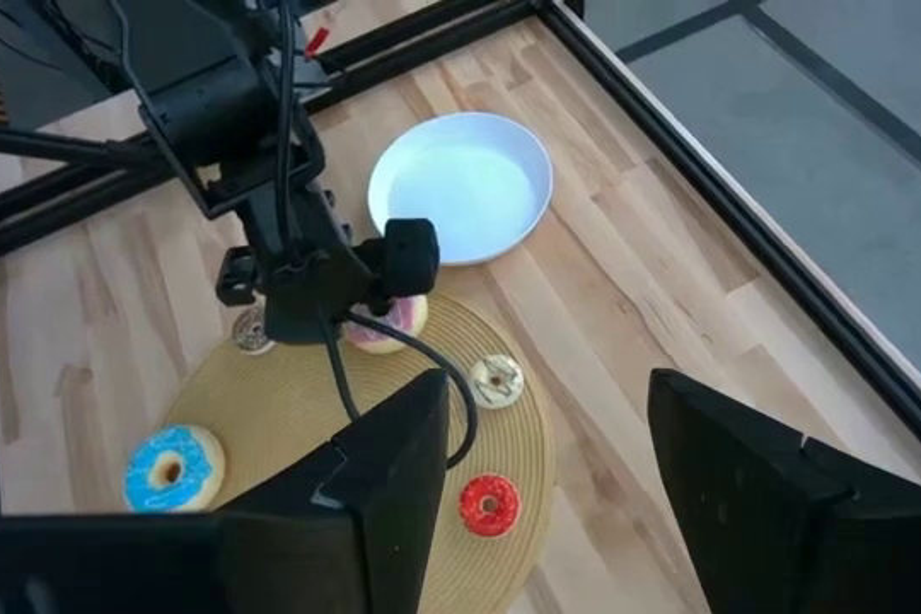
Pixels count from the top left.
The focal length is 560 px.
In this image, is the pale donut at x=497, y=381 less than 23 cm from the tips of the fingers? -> nope
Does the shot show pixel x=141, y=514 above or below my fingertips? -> Pixel x=141, y=514 appears below the fingertips in the shot.
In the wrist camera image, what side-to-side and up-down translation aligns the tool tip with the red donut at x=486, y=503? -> 2.8 cm to the left and 25.2 cm down to line up with the red donut at x=486, y=503.
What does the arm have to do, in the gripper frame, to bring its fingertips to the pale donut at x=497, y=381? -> In the end effector's own frame, reaching the pale donut at x=497, y=381 takes a move of 2.0 cm to the left, 17.9 cm down and 33.9 cm forward.
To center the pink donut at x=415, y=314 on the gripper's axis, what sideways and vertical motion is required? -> Aligning the claw with the pink donut at x=415, y=314 in gripper coordinates takes 9.5 cm to the left and 13.0 cm down.
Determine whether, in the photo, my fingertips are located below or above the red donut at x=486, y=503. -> In the photo, the fingertips are above the red donut at x=486, y=503.
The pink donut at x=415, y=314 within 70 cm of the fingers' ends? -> yep
